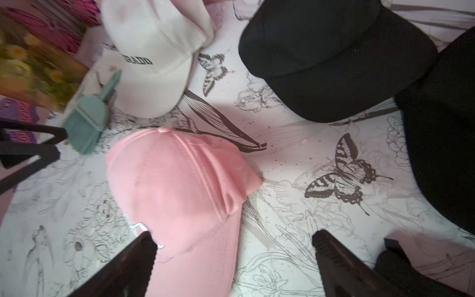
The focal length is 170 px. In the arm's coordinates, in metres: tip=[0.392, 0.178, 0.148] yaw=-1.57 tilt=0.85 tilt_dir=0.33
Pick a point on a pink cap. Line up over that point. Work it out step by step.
Pink cap: at (182, 180)
Where the gripper would land: (271, 222)
Error right in the picture ≈ -0.065 m
Error up in the picture ≈ 0.040 m
Picture right, in the arm's axes = (cos(yaw), sin(yaw)) = (cos(-1.57), sin(-1.57)) = (0.001, -1.000)
Picture up, in the arm's axes = (-sin(yaw), cos(yaw)) = (1.000, 0.001)
Move = error right × picture right + error up × picture up = -0.065 × (0.001, -1.000) + 0.040 × (1.000, 0.001) = (0.040, 0.065) m
Target = tip + move = (0.392, 0.178) + (0.040, 0.065) = (0.432, 0.243) m
Distance to move = √(0.040² + 0.065²) = 0.076 m
Lined up before the move (within 0.02 m)? 0.076 ≥ 0.02, so no
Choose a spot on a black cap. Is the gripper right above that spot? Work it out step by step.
Black cap: at (335, 54)
Where the gripper would land: (271, 222)
Error right in the picture ≈ 0.099 m
Error up in the picture ≈ 0.188 m
Picture right, in the arm's axes = (cos(yaw), sin(yaw)) = (cos(-1.57), sin(-1.57)) = (0.001, -1.000)
Picture up, in the arm's axes = (-sin(yaw), cos(yaw)) = (1.000, 0.001)
Move = error right × picture right + error up × picture up = 0.099 × (0.001, -1.000) + 0.188 × (1.000, 0.001) = (0.188, -0.099) m
Target = tip + move = (0.392, 0.178) + (0.188, -0.099) = (0.580, 0.079) m
Distance to move = √(0.188² + (-0.099)²) = 0.212 m
Lined up (within 0.02 m)? 0.212 ≥ 0.02, so no
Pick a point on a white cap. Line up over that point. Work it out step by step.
White cap: at (157, 39)
Where the gripper would land: (271, 222)
Error right in the picture ≈ -0.144 m
Error up in the picture ≈ 0.247 m
Picture right, in the arm's axes = (cos(yaw), sin(yaw)) = (cos(-1.57), sin(-1.57)) = (0.001, -1.000)
Picture up, in the arm's axes = (-sin(yaw), cos(yaw)) = (1.000, 0.001)
Move = error right × picture right + error up × picture up = -0.144 × (0.001, -1.000) + 0.247 × (1.000, 0.001) = (0.247, 0.144) m
Target = tip + move = (0.392, 0.178) + (0.247, 0.144) = (0.639, 0.322) m
Distance to move = √(0.247² + 0.144²) = 0.286 m
Lined up before the move (within 0.02 m)? 0.286 ≥ 0.02, so no
